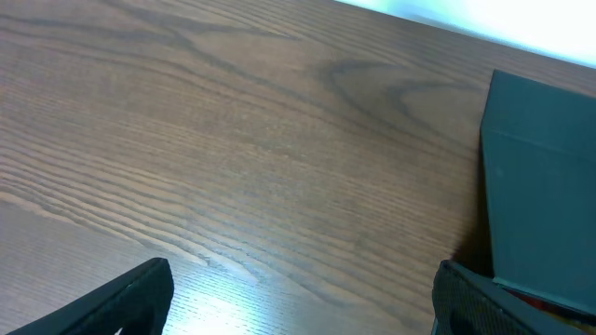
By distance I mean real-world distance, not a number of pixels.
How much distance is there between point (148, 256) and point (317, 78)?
0.284 metres

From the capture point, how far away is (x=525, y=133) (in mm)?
355

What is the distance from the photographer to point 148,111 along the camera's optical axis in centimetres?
36.3

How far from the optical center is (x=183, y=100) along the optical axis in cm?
36.5

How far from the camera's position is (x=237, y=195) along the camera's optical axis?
347 mm

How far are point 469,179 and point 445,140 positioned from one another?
0.171ft

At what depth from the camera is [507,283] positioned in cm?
25.2

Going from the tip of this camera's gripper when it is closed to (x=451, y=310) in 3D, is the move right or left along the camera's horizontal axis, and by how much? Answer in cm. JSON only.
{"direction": "right", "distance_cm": 4.3}

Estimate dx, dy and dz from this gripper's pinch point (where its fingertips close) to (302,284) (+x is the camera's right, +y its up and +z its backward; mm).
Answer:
(3, -94, -237)

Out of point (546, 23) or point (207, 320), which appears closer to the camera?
point (207, 320)

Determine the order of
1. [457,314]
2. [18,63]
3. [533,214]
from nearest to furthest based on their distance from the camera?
[457,314]
[533,214]
[18,63]

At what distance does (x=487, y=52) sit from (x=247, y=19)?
0.305m

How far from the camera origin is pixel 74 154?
1.164 feet

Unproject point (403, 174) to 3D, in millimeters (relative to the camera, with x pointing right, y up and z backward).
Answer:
(120, -7, -351)

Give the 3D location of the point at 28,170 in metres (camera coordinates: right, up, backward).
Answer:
(-0.320, -0.003, -0.352)

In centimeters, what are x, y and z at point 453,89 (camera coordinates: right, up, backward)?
(18.7, 9.6, -36.7)

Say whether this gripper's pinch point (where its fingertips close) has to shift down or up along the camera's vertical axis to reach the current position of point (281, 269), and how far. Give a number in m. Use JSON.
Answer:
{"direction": "down", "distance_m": 0.079}

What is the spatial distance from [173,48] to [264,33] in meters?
0.116

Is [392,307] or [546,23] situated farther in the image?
[546,23]

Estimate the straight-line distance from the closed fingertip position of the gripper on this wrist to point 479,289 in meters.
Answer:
0.050

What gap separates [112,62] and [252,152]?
0.694ft

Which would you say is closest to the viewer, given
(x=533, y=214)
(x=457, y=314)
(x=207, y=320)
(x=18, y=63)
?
(x=457, y=314)

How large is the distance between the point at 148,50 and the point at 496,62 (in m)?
0.435

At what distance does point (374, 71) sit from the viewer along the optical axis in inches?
14.60

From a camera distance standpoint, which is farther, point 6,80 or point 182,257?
point 6,80

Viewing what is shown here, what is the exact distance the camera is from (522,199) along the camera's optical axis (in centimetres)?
30.5

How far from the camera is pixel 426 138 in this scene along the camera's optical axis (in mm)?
358
